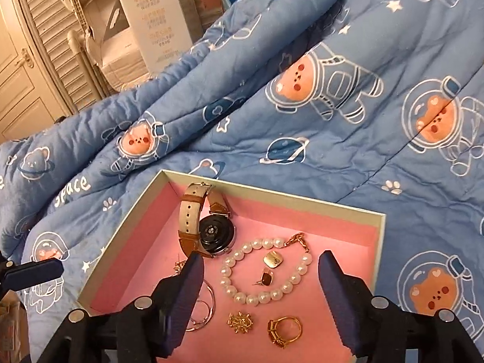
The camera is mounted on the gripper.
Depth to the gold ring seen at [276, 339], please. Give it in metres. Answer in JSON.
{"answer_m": 0.15}

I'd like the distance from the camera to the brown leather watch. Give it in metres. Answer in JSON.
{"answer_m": 0.21}

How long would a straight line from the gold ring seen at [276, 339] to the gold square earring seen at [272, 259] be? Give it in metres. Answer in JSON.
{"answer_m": 0.07}

